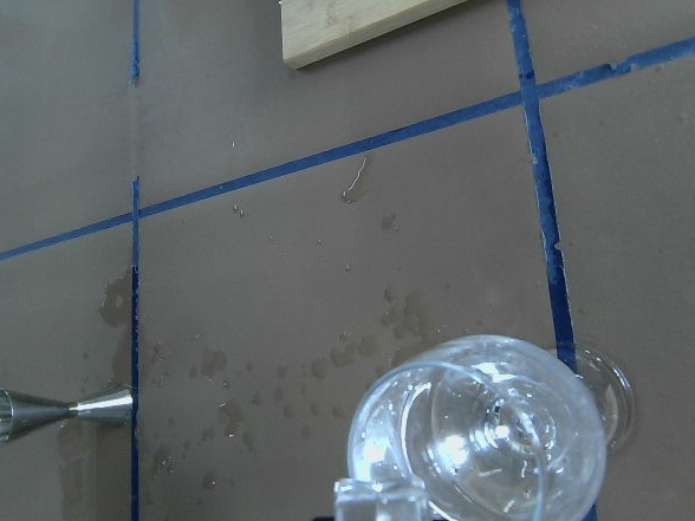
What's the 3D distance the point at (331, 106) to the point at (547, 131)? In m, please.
Somewhere around 0.176m.
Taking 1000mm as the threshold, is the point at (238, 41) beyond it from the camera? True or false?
false
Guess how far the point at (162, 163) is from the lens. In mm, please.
About 552mm from the camera.
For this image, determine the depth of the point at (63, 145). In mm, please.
It's 654mm away.
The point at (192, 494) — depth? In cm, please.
Looks like 47.6cm.
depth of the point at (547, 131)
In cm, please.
35.3cm.
